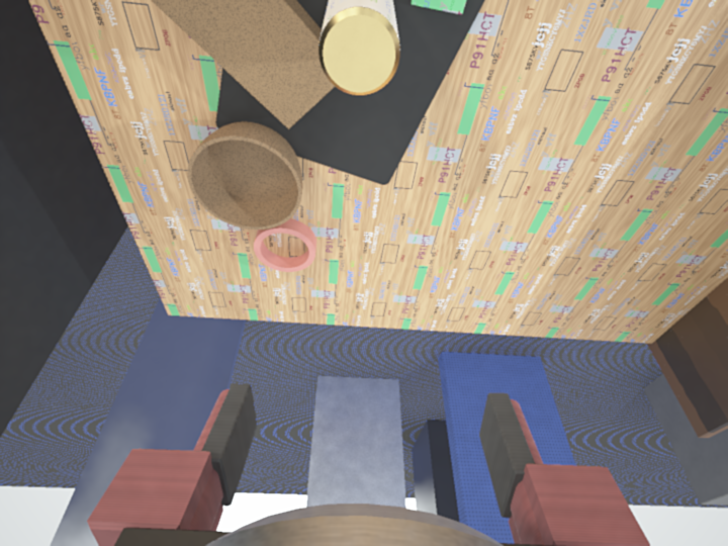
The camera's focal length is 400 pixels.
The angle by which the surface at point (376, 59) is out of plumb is 90°.
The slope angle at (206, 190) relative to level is 82°.
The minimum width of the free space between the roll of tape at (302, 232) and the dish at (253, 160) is 0.028m.
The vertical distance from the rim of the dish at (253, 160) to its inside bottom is 0.046m.
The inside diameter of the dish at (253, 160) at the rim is 0.130m.
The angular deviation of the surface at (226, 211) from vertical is 6°.
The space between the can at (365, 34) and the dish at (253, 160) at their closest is 0.126m.
